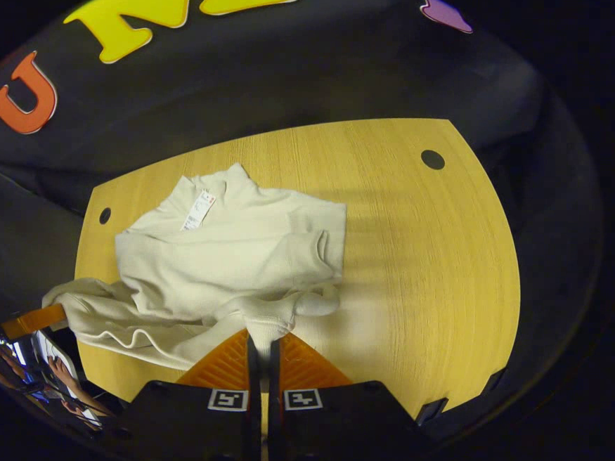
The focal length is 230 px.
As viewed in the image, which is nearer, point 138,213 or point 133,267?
point 133,267

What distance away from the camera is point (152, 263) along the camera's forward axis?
1.260 ft

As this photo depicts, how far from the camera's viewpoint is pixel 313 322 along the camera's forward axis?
34.7cm

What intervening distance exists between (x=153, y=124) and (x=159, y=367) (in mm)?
598

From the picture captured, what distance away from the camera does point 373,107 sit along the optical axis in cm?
39.9

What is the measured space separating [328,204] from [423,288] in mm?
249

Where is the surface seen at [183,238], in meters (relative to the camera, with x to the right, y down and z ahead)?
(-0.260, 0.019, 0.422)

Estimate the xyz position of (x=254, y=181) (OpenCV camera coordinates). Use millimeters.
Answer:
(-109, -119, 459)

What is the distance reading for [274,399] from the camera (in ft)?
0.22

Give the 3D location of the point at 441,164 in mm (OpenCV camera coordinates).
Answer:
(321, -170, 442)

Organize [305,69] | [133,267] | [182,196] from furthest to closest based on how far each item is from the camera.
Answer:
[182,196]
[133,267]
[305,69]

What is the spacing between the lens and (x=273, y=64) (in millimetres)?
274

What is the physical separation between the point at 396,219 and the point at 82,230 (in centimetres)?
92.2

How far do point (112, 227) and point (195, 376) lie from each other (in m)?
0.64

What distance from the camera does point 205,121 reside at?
1.221 ft

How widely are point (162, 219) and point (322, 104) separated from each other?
1.493 ft

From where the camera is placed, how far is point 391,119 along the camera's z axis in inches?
19.60

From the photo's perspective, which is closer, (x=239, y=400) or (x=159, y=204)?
(x=239, y=400)

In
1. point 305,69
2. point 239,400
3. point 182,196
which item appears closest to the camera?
point 239,400

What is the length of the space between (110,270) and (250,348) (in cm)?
57.4

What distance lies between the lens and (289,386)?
0.250 feet

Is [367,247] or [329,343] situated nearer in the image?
[329,343]

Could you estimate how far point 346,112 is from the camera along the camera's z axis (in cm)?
41.3
